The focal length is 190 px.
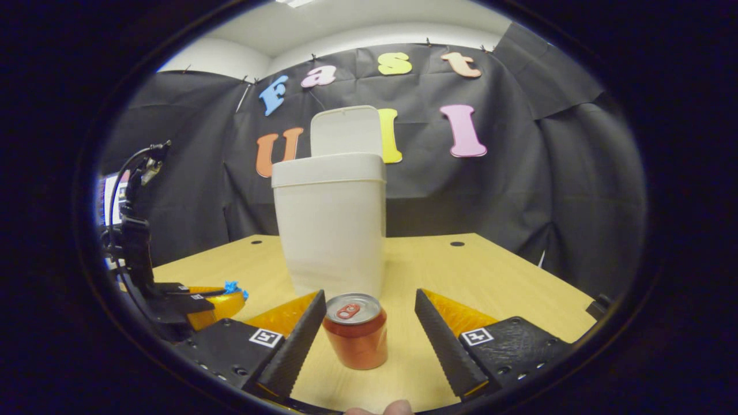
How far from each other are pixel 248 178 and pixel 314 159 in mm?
885

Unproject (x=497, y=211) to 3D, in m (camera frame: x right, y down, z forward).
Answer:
(0.542, -0.017, 0.667)

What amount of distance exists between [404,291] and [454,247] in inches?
12.24

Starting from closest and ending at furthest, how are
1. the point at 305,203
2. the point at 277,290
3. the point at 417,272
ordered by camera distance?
the point at 305,203 → the point at 277,290 → the point at 417,272

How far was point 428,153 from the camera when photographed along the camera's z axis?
0.699m

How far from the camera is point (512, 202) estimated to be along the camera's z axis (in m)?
0.634

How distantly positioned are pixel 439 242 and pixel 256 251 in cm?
69.9

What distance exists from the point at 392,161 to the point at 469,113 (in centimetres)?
44.1

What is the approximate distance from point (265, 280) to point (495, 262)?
60.3 centimetres

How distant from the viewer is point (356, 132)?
1.399 ft

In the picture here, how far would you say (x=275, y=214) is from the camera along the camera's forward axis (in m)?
0.864

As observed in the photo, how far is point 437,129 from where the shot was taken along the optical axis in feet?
2.216

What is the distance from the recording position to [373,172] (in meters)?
0.272

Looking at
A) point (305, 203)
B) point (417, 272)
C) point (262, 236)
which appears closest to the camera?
point (305, 203)

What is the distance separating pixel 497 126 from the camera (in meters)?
0.592

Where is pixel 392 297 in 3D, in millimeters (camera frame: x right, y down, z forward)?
(42, 186, 331)

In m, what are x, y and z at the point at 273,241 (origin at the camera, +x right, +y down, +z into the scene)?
(-0.449, 0.140, 0.752)

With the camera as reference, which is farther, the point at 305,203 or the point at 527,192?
the point at 527,192

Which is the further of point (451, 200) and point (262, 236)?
point (262, 236)

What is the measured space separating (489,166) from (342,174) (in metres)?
0.676

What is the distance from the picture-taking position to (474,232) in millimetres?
715

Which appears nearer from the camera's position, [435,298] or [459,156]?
[435,298]

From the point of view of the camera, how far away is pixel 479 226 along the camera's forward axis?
0.700m
